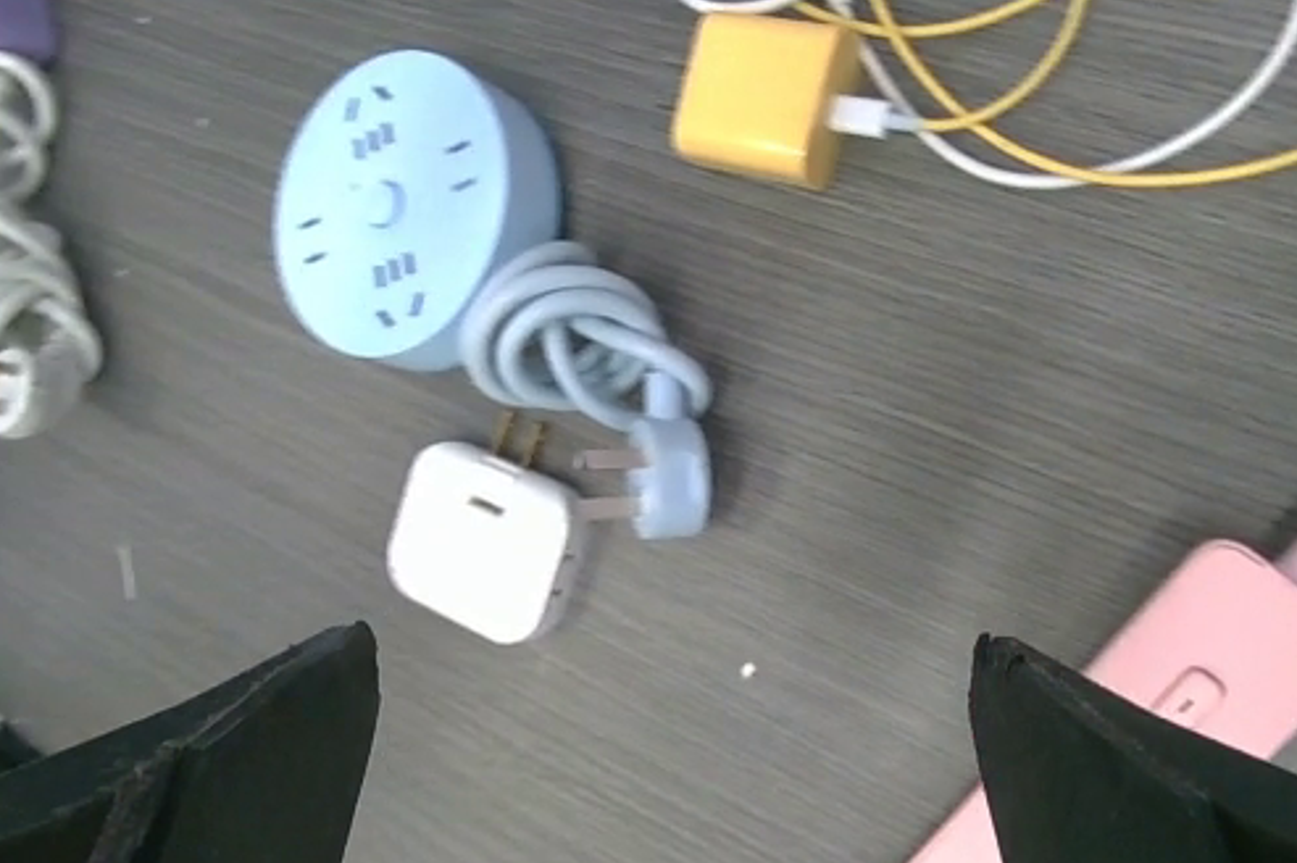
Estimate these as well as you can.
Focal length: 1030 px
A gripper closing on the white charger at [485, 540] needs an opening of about 6.7 cm.
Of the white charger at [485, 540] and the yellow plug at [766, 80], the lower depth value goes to the yellow plug.
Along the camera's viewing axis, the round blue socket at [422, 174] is 32.5 cm out.
